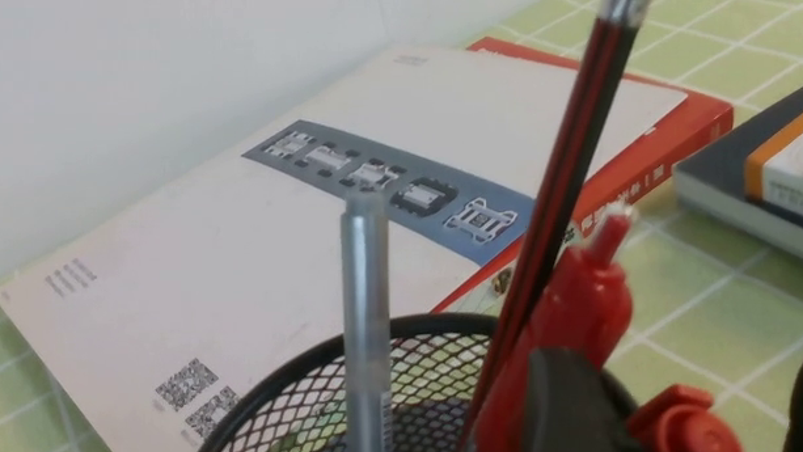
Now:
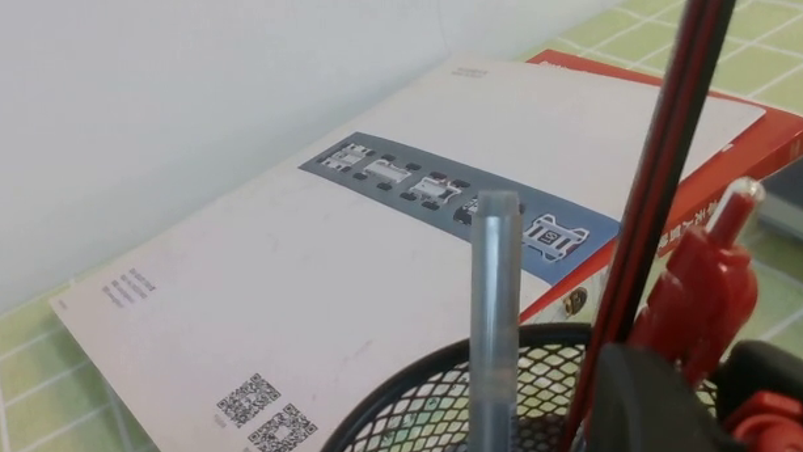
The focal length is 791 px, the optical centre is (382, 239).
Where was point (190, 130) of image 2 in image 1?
[132, 119]
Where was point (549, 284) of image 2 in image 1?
[478, 265]
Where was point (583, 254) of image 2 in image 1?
[511, 236]
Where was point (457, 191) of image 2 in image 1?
[394, 177]
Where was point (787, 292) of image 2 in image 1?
[701, 268]
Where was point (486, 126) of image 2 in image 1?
[425, 112]
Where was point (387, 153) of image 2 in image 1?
[328, 141]
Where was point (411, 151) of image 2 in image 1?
[352, 138]
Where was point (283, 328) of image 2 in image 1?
[223, 313]
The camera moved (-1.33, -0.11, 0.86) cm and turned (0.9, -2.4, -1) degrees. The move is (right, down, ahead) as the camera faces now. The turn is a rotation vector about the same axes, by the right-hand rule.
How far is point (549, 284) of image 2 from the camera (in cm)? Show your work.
Match in image 1: (478, 265)
Lens distortion: small
Corrected for the turn = (478, 265) rotated by (-0.9, 2.4, 1) degrees = (511, 280)
Disparity in x = 511 − 549 = -38 px
Pixels from centre = 511 − 382 = 129 px
Depth = (focal length × move right − pixels from centre × move ahead) ÷ disparity = (791 × (-1.33) − 129 × 0.86) ÷ (-38) = (-1052.03 − 110.94) ÷ (-38) = -1162.97 ÷ (-38) = 30.6 cm
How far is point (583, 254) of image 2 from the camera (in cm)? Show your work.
Match in image 1: (511, 236)
Lens distortion: small
Corrected for the turn = (511, 236) rotated by (-0.9, 2.4, 1) degrees = (545, 251)
Disparity in x = 545 − 583 = -38 px
Pixels from centre = 545 − 382 = 163 px
Depth = (focal length × move right − pixels from centre × move ahead) ÷ disparity = (791 × (-1.33) − 163 × 0.86) ÷ (-38) = (-1052.03 − 140.18) ÷ (-38) = -1192.21 ÷ (-38) = 31.4 cm
